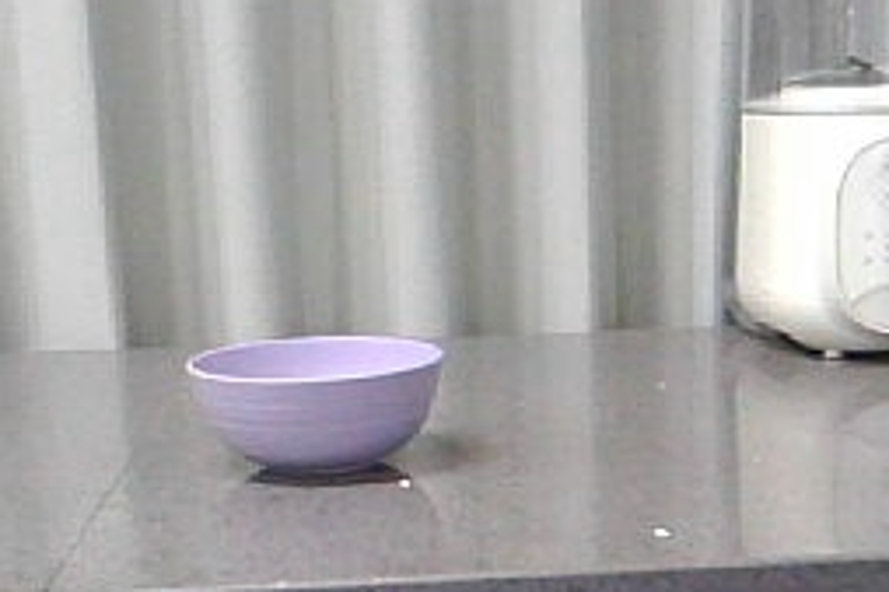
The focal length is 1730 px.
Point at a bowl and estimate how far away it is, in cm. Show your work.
Pixel: (309, 401)
Edge pixels: (201, 404), (428, 404)
Span in the image = 428 − 201 = 227 px
Real span ≈ 11.4 cm
Depth = focal length × real span / span in the image = 1730 × 11.4 / 227 = 86.9 cm
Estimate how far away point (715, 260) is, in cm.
134.3
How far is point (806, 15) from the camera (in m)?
1.228
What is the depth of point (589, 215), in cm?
131.6
